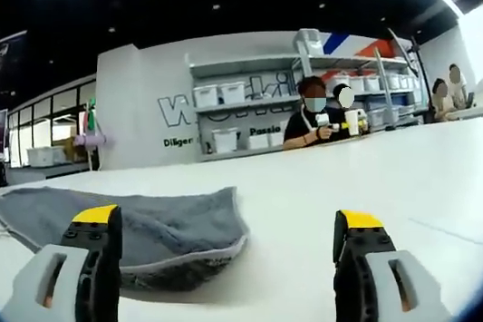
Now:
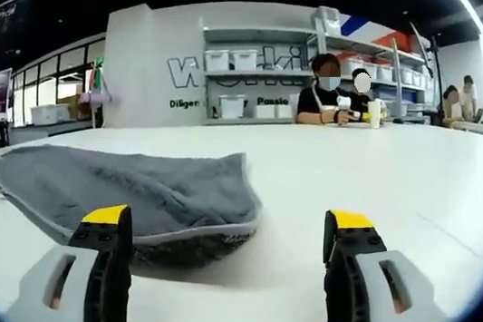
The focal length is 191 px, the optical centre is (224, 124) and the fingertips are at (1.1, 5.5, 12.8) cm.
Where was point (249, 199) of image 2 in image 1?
[239, 228]
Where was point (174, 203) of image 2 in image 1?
[169, 237]
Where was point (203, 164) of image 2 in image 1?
[196, 200]
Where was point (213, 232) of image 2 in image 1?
[201, 257]
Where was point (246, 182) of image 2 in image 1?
[237, 213]
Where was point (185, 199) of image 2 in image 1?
[179, 233]
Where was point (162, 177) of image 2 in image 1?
[158, 214]
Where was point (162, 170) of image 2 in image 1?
[158, 208]
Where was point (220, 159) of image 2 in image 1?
[212, 194]
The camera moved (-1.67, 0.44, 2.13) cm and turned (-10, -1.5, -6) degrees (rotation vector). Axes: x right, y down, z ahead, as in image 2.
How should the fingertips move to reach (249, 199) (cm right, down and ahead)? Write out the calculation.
Same point in image 1: (239, 228)
Lens distortion: too large to triangulate
Depth by eye ≈ 20.9 cm
Right of the camera ≈ 2.9 cm
Down from the camera ≈ 8.7 cm
From the fingertips = (right, down, depth) - fingertips = (2.9, 8.7, 20.9) - (1.1, 5.5, 12.8) = (1.8, 3.2, 8.1) cm
Is that point where the fingertips would close? no
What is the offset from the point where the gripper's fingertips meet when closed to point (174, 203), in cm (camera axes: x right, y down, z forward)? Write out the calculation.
Same point in image 1: (169, 237)
Lens distortion: too large to triangulate
Depth by eye ≈ 19.0 cm
Right of the camera ≈ -5.5 cm
Down from the camera ≈ 8.6 cm
From the fingertips = (right, down, depth) - fingertips = (-5.5, 8.6, 19.0) - (1.1, 5.5, 12.8) = (-6.6, 3.1, 6.2) cm
Is that point where the fingertips would close? no
